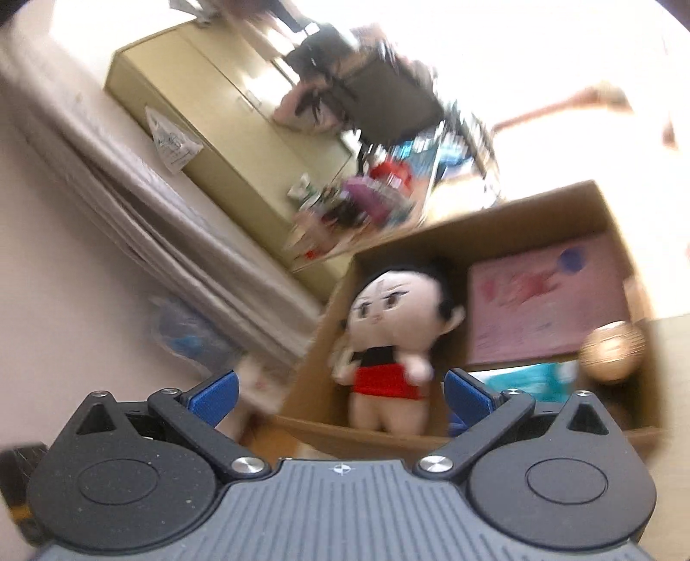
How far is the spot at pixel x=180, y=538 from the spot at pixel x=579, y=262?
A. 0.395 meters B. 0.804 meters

A

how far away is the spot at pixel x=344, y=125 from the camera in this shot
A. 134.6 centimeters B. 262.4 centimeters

A

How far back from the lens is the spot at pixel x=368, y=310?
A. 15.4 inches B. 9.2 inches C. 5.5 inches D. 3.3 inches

A

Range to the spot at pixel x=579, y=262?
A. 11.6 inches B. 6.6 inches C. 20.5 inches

A

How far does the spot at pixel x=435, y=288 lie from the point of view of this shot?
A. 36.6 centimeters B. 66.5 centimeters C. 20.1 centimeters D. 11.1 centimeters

A

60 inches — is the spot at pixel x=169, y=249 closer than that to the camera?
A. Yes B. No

A

